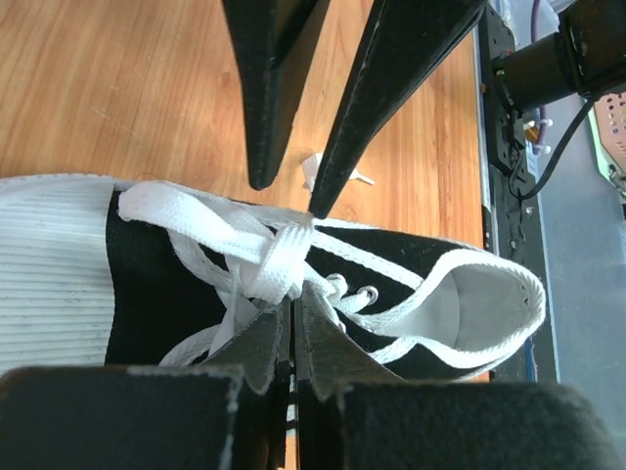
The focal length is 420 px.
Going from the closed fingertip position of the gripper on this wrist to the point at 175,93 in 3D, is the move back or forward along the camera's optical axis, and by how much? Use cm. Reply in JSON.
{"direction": "forward", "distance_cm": 4.1}

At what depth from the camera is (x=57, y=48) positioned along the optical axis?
158 mm

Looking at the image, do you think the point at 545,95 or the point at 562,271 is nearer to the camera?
the point at 545,95

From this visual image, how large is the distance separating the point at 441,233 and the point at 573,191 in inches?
14.07

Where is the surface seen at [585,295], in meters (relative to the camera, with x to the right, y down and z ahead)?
(0.331, 0.073, 0.523)

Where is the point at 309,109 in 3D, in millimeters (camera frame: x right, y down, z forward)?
(-2, -74, 252)

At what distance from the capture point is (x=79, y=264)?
110 mm

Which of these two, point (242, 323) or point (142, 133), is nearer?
point (242, 323)

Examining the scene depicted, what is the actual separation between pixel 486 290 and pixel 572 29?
30.4 centimetres

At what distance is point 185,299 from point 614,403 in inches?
23.22

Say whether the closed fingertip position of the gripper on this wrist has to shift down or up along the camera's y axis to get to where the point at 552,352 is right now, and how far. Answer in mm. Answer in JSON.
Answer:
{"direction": "down", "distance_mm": 95}

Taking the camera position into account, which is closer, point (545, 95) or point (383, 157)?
point (383, 157)

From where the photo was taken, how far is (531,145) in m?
0.495

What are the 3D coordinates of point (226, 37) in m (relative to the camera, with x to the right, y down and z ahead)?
(-0.045, -0.102, 0.218)

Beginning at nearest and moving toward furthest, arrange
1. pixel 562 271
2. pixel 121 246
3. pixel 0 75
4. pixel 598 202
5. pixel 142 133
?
pixel 121 246 → pixel 0 75 → pixel 142 133 → pixel 562 271 → pixel 598 202

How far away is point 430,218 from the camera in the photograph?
319mm

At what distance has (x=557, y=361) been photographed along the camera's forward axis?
42.3 centimetres

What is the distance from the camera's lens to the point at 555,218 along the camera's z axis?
50.3cm

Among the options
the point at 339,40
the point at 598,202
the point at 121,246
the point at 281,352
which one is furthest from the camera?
the point at 598,202

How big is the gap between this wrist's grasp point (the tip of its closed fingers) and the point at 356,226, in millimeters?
40

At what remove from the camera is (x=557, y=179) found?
21.10 inches

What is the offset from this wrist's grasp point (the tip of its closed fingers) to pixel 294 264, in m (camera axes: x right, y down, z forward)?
(0.002, -0.011, -0.038)

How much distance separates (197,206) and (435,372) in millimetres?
114

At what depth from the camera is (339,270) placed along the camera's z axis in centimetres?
15.8

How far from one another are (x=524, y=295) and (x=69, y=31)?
0.748 ft

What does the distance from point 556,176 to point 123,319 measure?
56.1 cm

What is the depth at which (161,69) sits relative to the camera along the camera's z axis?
188 mm
